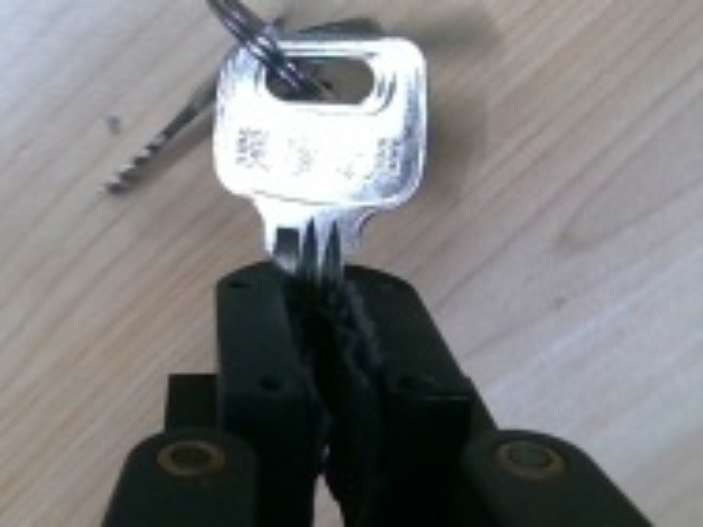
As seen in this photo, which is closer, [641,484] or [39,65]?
[39,65]

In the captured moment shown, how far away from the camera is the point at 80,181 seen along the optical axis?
0.140 meters

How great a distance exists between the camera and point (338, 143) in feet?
0.361

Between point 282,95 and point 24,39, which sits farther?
point 24,39

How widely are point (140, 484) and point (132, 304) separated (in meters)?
0.081

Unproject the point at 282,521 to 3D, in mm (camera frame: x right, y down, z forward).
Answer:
(-7, 27, 82)

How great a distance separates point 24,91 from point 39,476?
0.242ft

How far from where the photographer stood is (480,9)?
0.469ft

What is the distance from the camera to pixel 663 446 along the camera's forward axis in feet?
0.540

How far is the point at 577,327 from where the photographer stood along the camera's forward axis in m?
0.157

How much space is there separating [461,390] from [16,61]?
0.320 feet

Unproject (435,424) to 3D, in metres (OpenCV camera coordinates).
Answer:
(0.008, 0.016, 0.083)

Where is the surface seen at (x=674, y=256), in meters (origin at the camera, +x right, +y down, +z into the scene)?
(0.057, -0.001, 0.156)

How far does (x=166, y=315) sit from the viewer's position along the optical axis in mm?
147

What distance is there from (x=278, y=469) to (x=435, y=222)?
0.252ft

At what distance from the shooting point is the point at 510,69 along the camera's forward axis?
14.6cm

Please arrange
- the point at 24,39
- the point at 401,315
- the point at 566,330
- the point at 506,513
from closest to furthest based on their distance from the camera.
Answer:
the point at 506,513
the point at 401,315
the point at 24,39
the point at 566,330

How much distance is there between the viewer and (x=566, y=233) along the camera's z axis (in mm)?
153

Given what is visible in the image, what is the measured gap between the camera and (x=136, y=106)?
139 millimetres

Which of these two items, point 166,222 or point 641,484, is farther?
point 641,484

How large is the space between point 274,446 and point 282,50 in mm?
53

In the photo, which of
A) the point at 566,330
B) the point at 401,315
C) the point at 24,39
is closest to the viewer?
the point at 401,315

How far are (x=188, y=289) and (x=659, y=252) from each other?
8.5 centimetres
